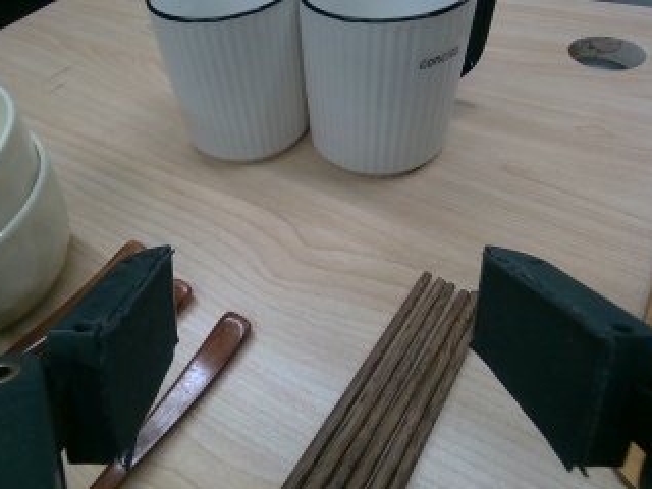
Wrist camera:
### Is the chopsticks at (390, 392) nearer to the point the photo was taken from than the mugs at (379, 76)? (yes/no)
Yes

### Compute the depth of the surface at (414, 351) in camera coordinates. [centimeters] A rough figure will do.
19 centimeters

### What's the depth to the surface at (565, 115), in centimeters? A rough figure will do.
30 centimeters

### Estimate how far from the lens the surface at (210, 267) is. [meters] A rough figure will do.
0.23 meters

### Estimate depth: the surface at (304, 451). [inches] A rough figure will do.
7 inches

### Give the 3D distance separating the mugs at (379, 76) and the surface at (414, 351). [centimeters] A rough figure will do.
13 centimeters

